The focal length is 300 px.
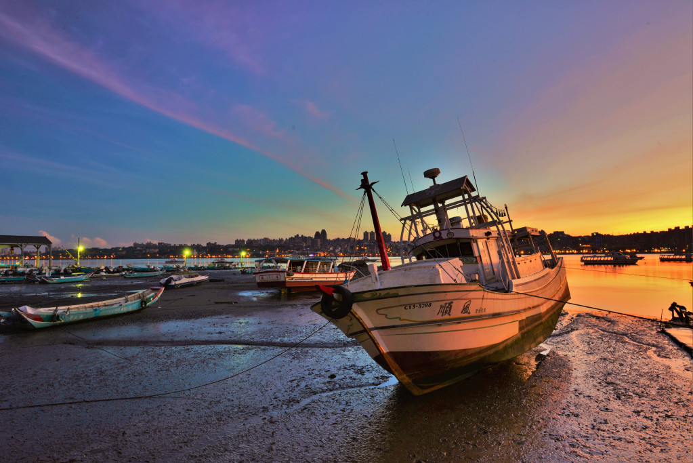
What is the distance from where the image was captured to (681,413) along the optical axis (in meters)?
6.61

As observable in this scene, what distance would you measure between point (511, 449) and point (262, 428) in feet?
15.0

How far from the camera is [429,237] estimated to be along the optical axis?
11.0 meters

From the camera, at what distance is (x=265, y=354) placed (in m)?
10.9

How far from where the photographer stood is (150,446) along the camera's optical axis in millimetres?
5359

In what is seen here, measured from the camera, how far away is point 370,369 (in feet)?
31.1

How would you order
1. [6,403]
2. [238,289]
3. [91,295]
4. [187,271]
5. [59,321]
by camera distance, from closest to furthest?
[6,403], [59,321], [91,295], [238,289], [187,271]

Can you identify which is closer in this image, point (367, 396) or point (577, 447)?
point (577, 447)

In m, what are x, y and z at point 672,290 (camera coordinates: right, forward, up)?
(41.14, 38.31, -7.44)

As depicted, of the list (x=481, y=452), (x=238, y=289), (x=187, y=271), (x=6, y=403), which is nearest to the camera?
(x=481, y=452)

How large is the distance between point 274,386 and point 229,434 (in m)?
2.34

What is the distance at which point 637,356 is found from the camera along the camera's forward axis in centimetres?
1085

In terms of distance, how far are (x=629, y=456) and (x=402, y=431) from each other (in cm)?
375

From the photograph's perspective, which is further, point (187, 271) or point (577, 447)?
point (187, 271)

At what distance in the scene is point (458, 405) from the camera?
6957mm

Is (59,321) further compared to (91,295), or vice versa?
(91,295)

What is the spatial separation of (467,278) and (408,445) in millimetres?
4761

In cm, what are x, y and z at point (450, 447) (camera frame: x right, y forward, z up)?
(183, 533, -378)

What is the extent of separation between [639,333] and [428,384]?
14304mm

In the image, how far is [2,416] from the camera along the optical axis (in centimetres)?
630

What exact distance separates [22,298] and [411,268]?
3354 centimetres

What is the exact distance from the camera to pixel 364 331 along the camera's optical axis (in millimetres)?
6879

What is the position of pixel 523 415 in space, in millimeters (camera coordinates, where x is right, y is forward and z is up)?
(3762, 6457, -3921)
